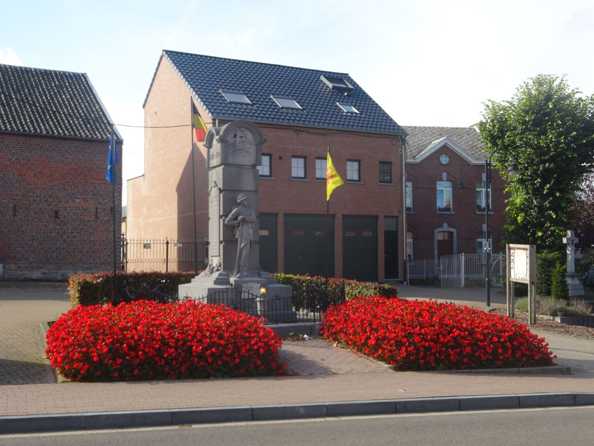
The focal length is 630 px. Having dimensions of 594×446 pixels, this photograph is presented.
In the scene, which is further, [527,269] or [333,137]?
[333,137]

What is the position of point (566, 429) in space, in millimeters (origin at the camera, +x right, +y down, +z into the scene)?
(2936, 2247, 6855)

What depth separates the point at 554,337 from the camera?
49.6 ft

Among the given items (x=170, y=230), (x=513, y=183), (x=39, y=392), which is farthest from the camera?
(x=170, y=230)

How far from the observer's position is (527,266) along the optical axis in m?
15.8

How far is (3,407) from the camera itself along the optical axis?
6.84 metres

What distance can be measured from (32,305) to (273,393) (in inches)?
491

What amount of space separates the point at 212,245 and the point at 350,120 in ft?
53.4

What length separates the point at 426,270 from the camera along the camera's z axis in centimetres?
3088

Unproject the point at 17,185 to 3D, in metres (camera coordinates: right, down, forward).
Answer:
(-11.22, -1.50, 25.28)

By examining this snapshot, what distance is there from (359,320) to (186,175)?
19454mm

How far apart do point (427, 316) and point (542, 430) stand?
4.06m

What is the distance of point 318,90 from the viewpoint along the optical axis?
102 feet

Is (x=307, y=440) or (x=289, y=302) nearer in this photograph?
(x=307, y=440)

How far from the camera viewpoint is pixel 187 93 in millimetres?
28188

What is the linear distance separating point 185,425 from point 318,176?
863 inches

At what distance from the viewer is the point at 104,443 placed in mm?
5969

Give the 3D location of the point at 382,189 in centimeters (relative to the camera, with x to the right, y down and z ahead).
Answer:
(398, -158, 2930)

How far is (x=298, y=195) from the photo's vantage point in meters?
27.5

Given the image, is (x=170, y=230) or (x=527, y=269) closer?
(x=527, y=269)

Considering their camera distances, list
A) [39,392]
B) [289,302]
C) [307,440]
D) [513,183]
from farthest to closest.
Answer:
[513,183], [289,302], [39,392], [307,440]

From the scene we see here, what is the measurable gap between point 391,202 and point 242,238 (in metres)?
16.8

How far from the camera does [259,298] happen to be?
1346cm
